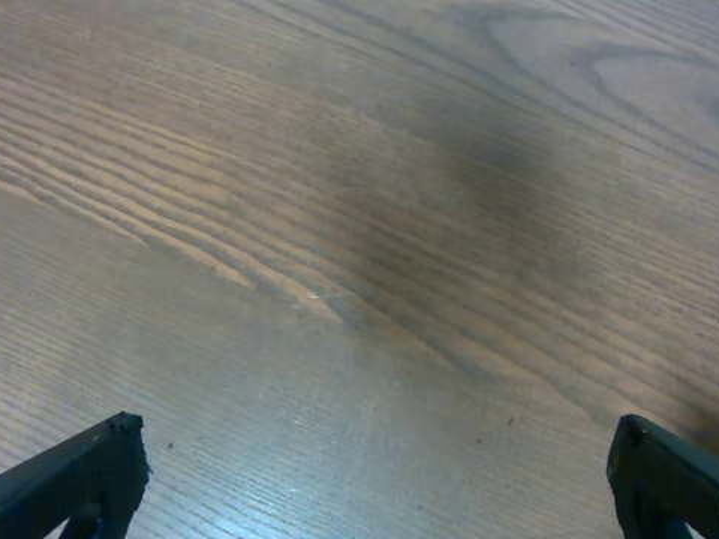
Operator: how far is the spot at column 273, row 255 from the spot at column 394, row 446 in real life
Measure in inches. Answer in JSON.
Robot: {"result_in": 5.5}
Operator: Please tell me the depth of the spot at column 700, row 289 as seen from the camera. Measure in inches. Answer in JSON.
Robot: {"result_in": 12.3}
Operator: From where this photo was taken, how far away is the spot at column 361, row 268? Measure in inches. Answer in JSON.
Robot: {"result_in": 12.3}
Operator: At what distance from the camera does the spot at column 694, row 105 appear? Measure in inches. Answer in JSON.
Robot: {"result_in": 13.7}
